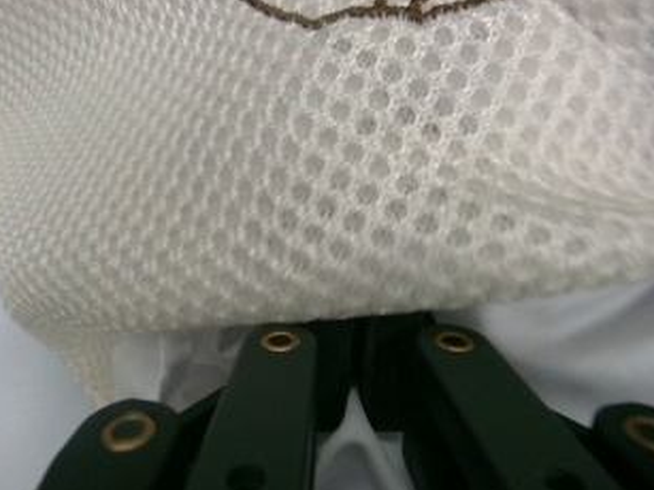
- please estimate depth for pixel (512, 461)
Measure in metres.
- That's 0.048 m.
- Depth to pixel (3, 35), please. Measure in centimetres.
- 10.4 cm from the camera.
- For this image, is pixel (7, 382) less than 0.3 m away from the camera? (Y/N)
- Y
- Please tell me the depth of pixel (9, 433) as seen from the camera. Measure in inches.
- Roughly 5.3 in.
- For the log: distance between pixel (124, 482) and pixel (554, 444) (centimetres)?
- Around 4.6 cm.
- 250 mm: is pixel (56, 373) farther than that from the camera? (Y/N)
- N
